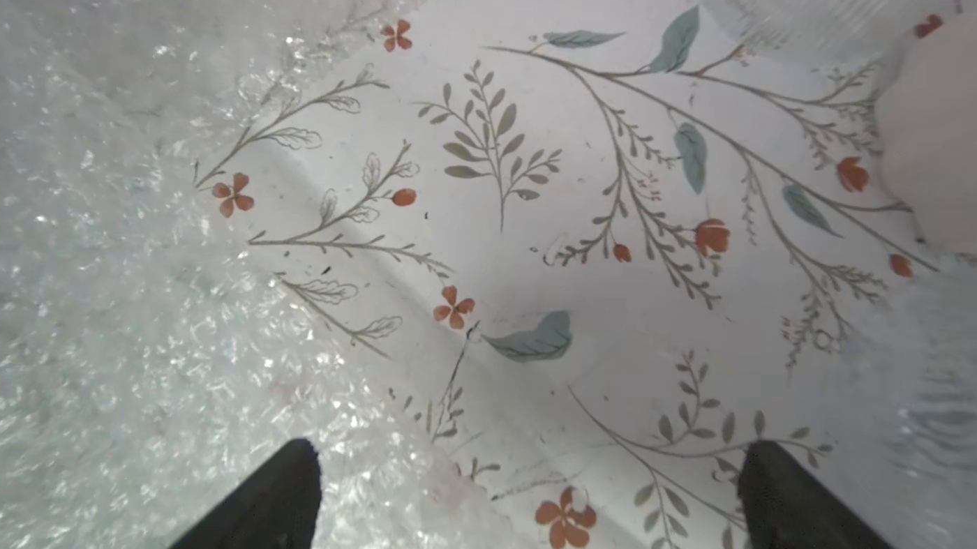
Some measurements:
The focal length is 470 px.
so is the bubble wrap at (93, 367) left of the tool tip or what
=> yes
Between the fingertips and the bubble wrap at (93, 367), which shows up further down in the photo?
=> the fingertips
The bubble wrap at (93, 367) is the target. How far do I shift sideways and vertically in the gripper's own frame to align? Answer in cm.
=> left: 14.2, then down: 2.3
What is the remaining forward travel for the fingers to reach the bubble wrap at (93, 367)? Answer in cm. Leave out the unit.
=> 4.9
